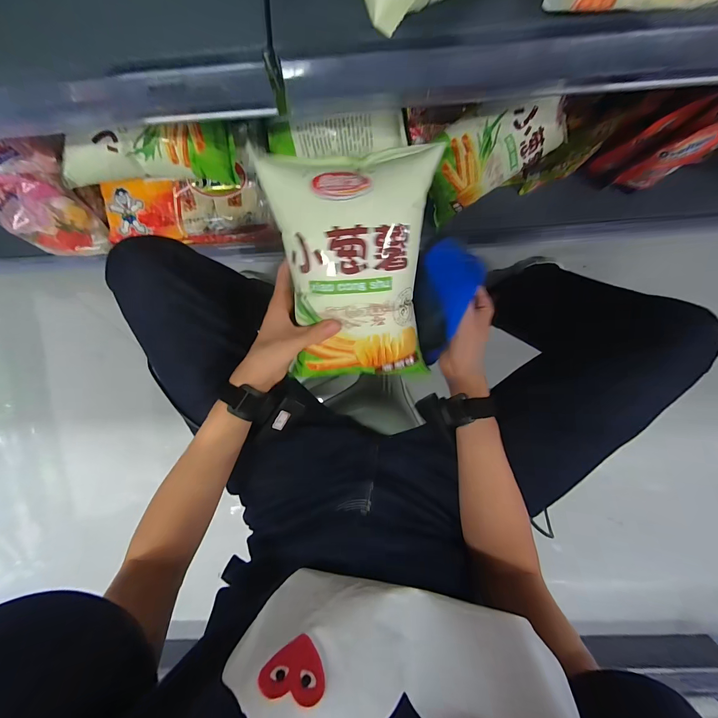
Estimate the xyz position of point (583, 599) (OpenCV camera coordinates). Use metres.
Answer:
(0.903, 0.969, 1.276)

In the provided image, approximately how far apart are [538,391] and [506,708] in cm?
43.2

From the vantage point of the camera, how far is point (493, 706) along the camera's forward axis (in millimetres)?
189

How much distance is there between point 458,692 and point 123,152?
713mm

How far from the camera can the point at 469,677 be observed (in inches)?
8.03

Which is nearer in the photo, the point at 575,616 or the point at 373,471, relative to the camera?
the point at 373,471

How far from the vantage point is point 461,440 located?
38.8 centimetres

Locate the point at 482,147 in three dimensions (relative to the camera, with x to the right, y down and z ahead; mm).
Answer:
(195, -332, 498)

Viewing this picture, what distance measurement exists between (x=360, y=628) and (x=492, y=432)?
9.26 inches

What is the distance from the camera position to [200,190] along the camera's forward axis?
569 mm

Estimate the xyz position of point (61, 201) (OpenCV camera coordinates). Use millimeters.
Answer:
(-555, -294, 591)

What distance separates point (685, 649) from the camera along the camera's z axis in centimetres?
100.4

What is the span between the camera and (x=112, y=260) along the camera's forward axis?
1.244 ft

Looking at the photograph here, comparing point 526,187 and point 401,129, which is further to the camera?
point 526,187

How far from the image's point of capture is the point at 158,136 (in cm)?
45.5

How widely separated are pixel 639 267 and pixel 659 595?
108.6 cm

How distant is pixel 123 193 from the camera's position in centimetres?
57.1

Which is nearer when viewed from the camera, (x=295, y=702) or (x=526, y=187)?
(x=295, y=702)

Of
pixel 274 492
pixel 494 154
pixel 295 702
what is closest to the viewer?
pixel 295 702

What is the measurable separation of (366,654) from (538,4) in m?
0.499

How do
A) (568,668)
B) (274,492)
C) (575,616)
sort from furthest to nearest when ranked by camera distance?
(575,616) > (274,492) > (568,668)

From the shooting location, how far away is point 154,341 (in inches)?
15.50

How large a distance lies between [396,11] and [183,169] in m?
0.438
